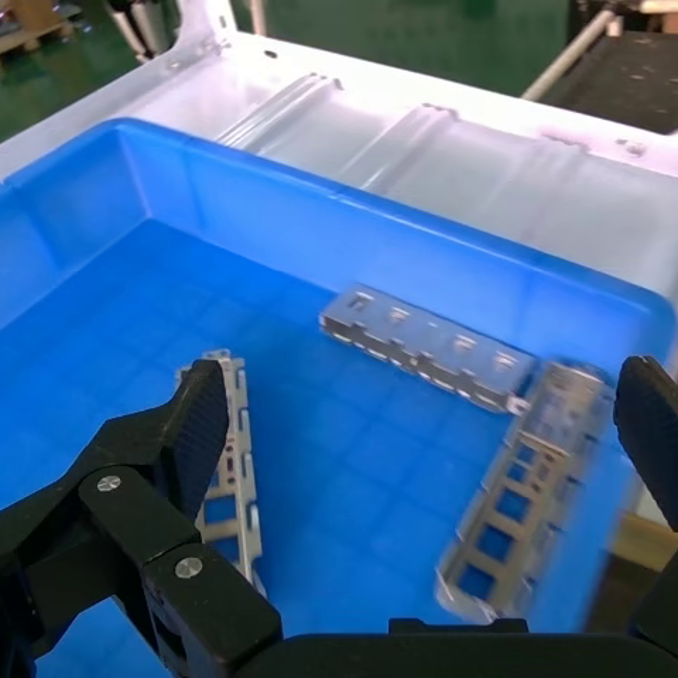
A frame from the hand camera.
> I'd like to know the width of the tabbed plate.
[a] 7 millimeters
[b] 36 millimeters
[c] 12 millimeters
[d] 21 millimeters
[b]
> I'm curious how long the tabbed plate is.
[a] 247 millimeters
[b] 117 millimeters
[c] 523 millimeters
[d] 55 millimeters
[b]
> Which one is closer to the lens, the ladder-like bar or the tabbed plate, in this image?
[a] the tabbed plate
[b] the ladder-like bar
[b]
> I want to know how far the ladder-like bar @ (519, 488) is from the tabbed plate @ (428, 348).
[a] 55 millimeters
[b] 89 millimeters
[b]
